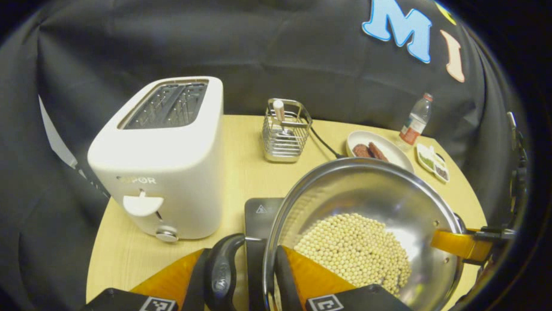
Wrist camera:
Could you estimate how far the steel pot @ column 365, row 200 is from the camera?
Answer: approx. 24.6 cm
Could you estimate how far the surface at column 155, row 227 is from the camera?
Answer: approx. 20.9 cm
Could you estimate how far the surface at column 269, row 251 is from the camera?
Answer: approx. 12.4 cm
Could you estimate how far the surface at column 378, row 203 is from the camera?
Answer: approx. 24.4 cm
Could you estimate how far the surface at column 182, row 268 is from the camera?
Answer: approx. 9.4 cm
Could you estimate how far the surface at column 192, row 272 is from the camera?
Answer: approx. 9.0 cm
